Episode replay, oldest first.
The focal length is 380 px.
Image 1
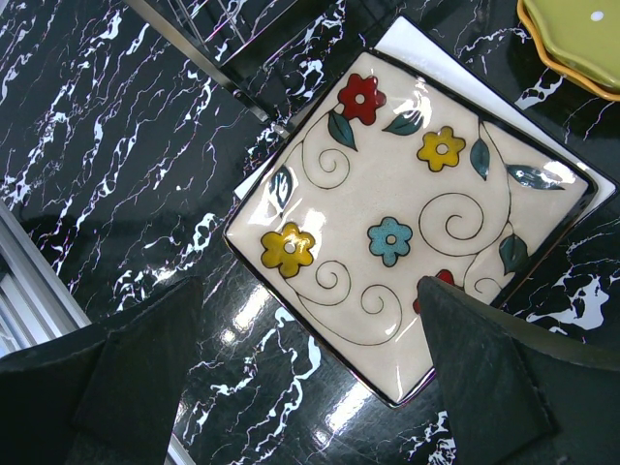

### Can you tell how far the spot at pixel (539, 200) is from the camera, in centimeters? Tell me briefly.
Depth: 25.9 cm.

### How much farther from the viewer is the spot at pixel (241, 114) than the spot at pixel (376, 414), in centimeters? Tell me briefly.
About 8.2 cm further away.

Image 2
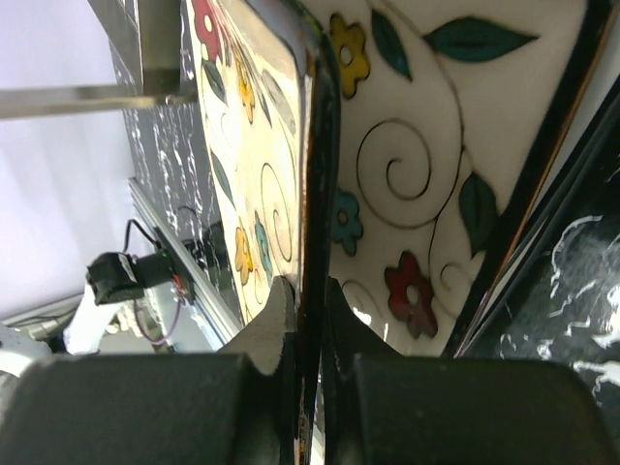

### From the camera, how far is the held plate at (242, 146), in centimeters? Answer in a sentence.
The camera is 17.7 cm from the held plate at (242, 146).

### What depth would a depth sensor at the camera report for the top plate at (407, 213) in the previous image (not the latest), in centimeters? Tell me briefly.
29.5 cm or so.

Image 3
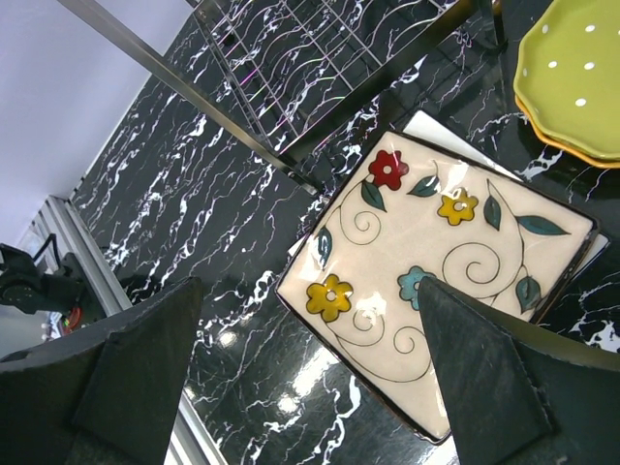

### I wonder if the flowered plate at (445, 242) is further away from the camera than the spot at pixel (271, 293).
no

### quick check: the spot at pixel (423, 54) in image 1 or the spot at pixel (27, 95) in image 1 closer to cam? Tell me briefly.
The spot at pixel (423, 54) in image 1.

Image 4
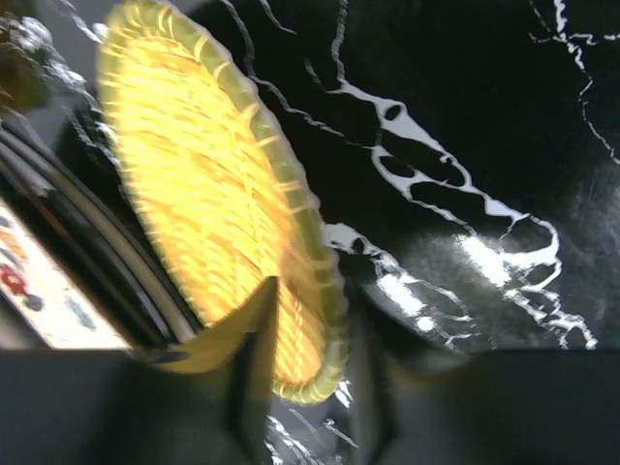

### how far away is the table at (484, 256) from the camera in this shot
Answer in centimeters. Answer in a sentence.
I'd estimate 14.0 cm.

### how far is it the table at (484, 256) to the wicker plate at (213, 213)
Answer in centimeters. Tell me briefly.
12.4 cm or so.

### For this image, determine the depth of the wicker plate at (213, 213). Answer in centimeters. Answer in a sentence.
The wicker plate at (213, 213) sits about 18.8 cm away.

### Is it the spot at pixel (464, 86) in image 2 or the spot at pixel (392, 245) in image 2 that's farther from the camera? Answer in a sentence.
It would be the spot at pixel (392, 245) in image 2.

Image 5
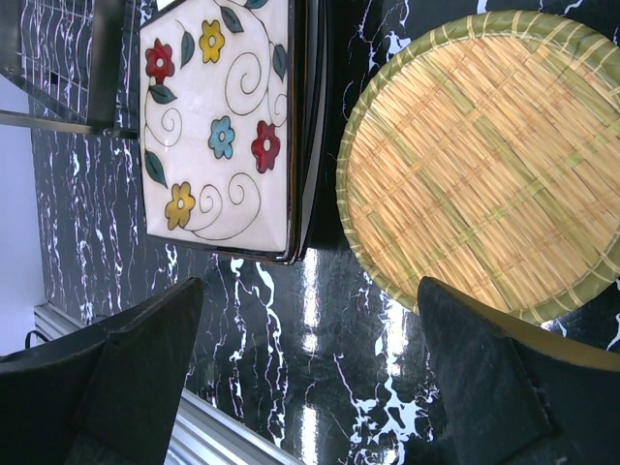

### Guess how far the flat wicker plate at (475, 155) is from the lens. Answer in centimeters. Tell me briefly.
Roughly 22.6 cm.

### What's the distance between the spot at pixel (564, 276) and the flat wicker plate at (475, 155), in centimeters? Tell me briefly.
Around 8.3 cm, point to point.

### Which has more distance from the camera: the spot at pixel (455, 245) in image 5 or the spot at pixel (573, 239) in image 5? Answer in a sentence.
The spot at pixel (455, 245) in image 5 is farther.

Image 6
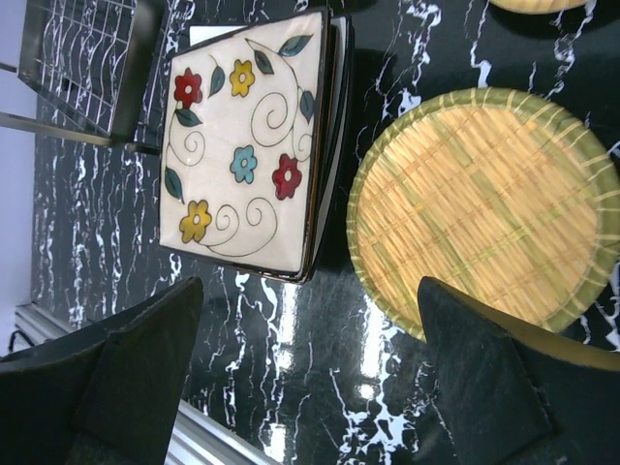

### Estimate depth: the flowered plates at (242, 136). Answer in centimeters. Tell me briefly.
35.0 cm or so.

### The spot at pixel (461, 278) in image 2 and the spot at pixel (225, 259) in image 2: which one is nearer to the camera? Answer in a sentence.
The spot at pixel (461, 278) in image 2 is nearer.

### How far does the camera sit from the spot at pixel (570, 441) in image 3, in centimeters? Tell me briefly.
About 6.5 cm from the camera.

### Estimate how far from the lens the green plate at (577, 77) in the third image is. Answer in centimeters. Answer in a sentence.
I'd say 33.4 cm.

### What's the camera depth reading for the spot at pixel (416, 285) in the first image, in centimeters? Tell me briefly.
28.5 cm from the camera.

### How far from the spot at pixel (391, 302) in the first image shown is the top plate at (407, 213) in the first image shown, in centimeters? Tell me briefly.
Just about 7.0 cm.

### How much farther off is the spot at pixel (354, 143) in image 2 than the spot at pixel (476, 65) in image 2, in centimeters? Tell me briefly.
6.2 cm.

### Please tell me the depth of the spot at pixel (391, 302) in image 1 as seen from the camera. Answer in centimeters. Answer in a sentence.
It's 28.9 cm away.

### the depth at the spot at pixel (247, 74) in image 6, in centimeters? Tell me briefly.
About 34.5 cm from the camera.

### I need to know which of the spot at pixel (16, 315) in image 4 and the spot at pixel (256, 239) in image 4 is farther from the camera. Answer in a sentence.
The spot at pixel (16, 315) in image 4 lies farther out.

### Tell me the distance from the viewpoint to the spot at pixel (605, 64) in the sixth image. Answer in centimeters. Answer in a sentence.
It's about 22.8 cm away.

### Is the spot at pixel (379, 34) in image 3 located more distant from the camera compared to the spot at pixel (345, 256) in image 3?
yes

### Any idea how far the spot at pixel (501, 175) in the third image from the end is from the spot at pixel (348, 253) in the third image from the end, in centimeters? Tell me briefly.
Around 7.5 cm.

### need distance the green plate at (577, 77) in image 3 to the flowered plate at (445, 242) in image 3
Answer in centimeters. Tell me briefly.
About 18.7 cm.

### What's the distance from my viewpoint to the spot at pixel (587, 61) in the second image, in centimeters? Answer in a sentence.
The camera is 9.2 cm from the spot at pixel (587, 61) in the second image.

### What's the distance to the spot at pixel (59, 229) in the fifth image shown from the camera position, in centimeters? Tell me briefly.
Somewhere near 73.1 cm.

